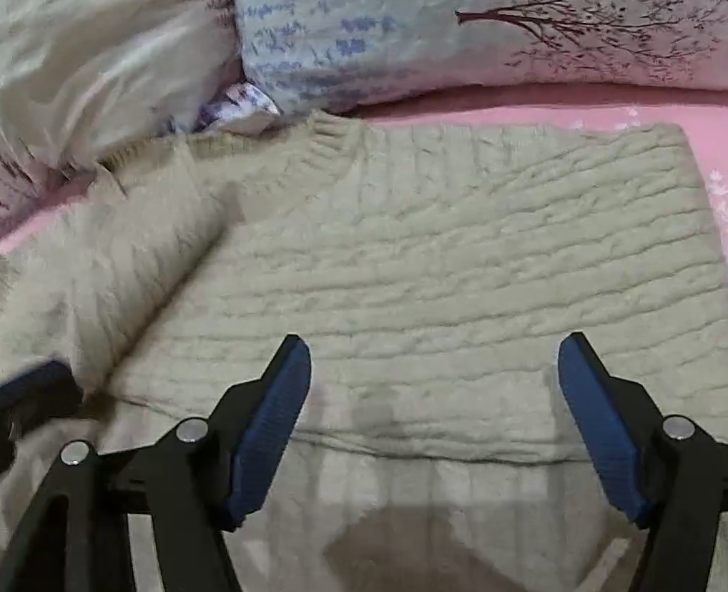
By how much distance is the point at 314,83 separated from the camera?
0.742 ft

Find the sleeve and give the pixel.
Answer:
[137,252]

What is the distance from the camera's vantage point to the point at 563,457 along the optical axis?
121mm

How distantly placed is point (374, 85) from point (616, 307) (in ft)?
0.558

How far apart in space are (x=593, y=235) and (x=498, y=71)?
0.357 ft

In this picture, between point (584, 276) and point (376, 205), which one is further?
point (376, 205)

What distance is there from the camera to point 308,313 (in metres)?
0.182

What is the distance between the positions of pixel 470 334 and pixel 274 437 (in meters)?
0.086

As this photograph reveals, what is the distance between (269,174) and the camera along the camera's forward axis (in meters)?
0.242

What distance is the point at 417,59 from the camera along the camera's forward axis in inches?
7.84

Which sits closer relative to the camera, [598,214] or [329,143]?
[598,214]

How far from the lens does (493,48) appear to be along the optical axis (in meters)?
0.185

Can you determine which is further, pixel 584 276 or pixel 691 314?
pixel 584 276

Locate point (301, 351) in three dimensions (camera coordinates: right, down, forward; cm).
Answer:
(-1.7, 1.5, 11.9)

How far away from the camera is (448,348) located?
155 millimetres

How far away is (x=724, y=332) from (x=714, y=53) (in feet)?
0.512

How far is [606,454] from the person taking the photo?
7.8cm

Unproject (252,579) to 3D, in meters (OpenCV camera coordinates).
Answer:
(-0.044, 0.103, 0.132)
